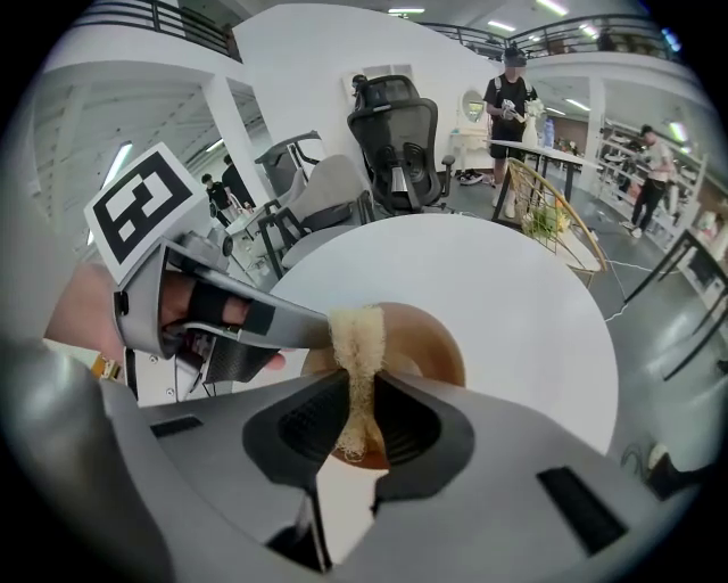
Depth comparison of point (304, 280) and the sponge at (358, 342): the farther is point (304, 280).
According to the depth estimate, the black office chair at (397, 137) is 79.3 cm from the camera.
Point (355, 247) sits 31.0 cm from the camera.
